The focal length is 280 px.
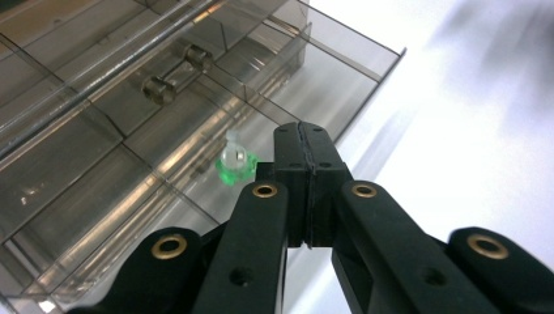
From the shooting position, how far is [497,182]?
19.6 cm

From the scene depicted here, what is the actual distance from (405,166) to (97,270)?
0.211 meters

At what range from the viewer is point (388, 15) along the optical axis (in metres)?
0.284

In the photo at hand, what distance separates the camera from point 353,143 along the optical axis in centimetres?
21.3

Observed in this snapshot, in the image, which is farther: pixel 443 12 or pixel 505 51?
pixel 443 12

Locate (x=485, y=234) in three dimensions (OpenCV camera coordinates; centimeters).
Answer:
(4.7, 1.7, 6.3)

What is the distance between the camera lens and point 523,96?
0.763 ft

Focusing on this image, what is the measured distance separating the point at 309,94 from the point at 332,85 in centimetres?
2.3

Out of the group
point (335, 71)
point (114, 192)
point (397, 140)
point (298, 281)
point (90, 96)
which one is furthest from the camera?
point (335, 71)

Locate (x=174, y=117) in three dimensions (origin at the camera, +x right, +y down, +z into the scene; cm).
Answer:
(-8.0, -3.1, 22.2)

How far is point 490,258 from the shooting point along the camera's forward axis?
0.057 m

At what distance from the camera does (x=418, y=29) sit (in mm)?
273

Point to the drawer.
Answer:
(97, 164)

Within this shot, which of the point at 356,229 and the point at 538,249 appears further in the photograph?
the point at 538,249

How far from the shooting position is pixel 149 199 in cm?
19.0

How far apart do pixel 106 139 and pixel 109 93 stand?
2.2 centimetres

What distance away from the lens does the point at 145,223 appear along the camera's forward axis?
0.598 ft

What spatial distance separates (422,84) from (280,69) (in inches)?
4.84
